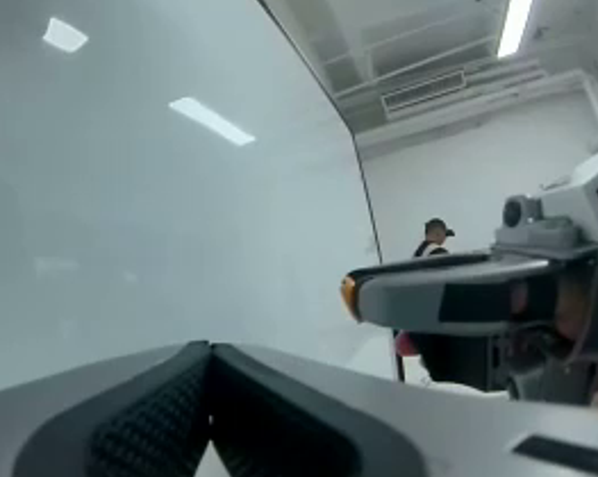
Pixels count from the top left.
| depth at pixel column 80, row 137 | 13.3 centimeters |
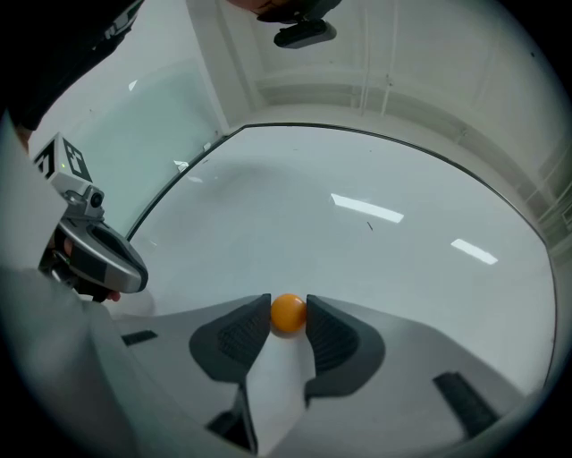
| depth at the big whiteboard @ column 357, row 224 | 13.9 centimeters |
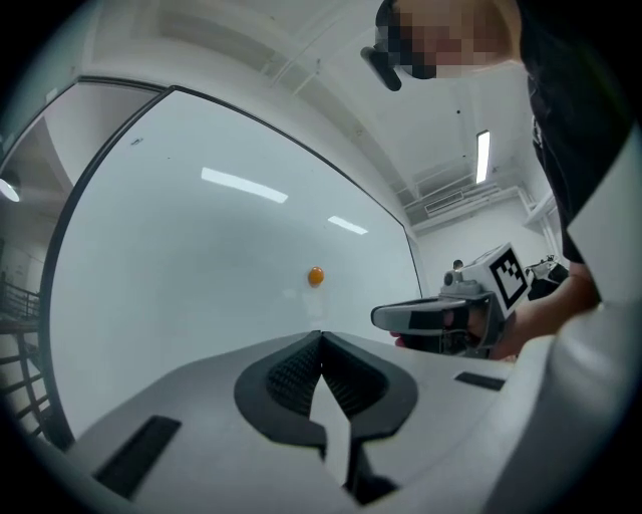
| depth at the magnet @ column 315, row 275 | 26.6 centimeters |
